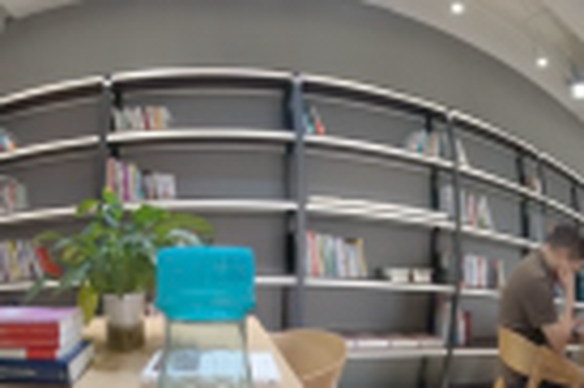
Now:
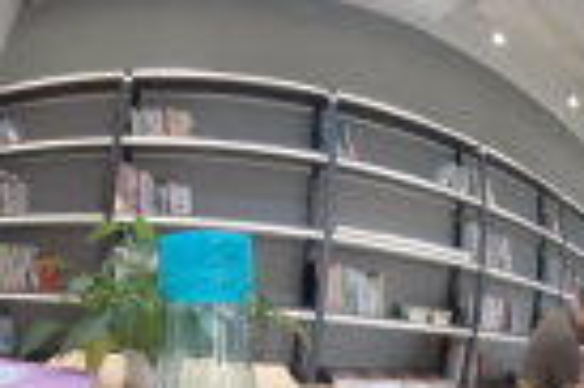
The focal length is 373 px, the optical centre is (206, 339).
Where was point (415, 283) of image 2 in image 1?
[395, 246]
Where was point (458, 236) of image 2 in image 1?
[435, 199]
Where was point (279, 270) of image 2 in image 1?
[261, 243]
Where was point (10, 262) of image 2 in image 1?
[15, 256]
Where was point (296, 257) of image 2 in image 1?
[277, 230]
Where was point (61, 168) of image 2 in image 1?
[55, 168]
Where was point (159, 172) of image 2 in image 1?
[145, 164]
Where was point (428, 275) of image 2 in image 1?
[407, 237]
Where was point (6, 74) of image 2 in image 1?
out of view
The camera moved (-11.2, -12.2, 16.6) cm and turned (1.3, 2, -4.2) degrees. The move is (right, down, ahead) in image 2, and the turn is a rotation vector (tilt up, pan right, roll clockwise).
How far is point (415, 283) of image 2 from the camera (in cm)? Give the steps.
In image 1: (395, 246)
Lens distortion: too large to triangulate
Depth by eye: about 213.1 cm
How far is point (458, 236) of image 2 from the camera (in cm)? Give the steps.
In image 1: (435, 199)
Lens distortion: too large to triangulate
Depth by eye: about 204.4 cm
